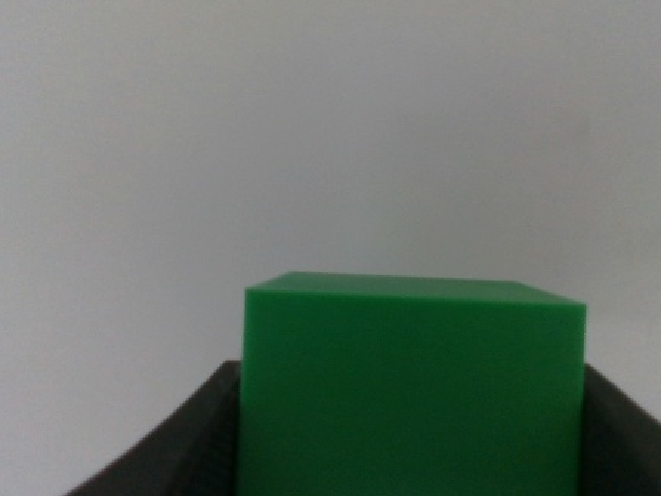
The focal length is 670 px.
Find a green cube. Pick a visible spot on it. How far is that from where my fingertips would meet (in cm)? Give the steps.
Where the fingertips would meet: pixel (401, 411), depth ≈ 11.9 cm
Green cube: pixel (411, 390), depth ≈ 10.3 cm
Ahead = object depth − fingertip depth = 10.3 − 11.9 = -1.6 cm
Right of the fingertips ≈ 0.1 cm
Down from the fingertips ≈ -0.7 cm
Distance = √(ahead² + right² + down²) = √((-1.6)² + 0.1² + (-0.7)²) = 1.7 cm
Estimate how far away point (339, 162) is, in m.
0.207
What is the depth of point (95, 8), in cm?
20.4
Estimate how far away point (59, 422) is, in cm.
20.1
